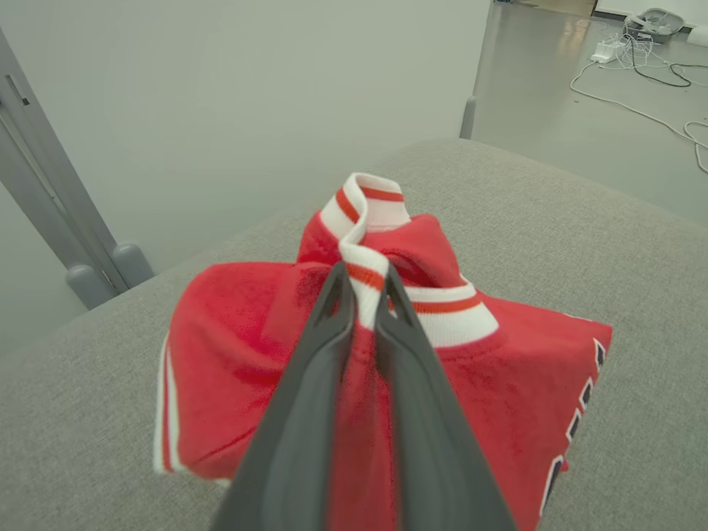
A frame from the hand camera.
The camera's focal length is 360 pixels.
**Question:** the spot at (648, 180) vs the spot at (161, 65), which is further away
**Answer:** spot at (648, 180)

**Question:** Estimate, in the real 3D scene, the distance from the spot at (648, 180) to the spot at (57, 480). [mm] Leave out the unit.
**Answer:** 1662

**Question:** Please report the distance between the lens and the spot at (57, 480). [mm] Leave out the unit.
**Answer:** 213

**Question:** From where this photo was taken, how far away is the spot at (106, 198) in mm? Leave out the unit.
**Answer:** 508

